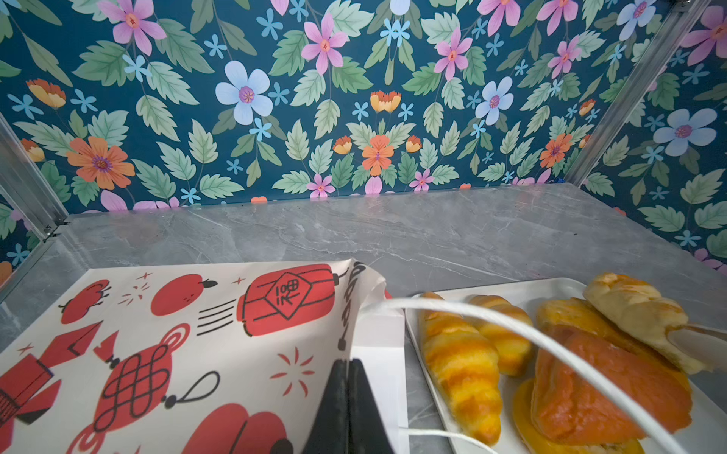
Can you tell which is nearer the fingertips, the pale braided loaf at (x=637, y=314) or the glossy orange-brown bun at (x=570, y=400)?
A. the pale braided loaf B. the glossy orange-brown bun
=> B
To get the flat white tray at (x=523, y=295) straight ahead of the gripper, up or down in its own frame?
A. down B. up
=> A
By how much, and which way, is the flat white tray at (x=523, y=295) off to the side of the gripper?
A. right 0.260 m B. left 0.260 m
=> A
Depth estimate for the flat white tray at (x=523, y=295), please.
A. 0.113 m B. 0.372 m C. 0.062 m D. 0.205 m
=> B
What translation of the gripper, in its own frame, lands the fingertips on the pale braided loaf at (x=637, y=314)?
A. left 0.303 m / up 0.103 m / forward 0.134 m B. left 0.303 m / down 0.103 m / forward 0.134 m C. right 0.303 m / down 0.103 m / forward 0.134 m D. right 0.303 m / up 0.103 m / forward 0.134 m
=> C
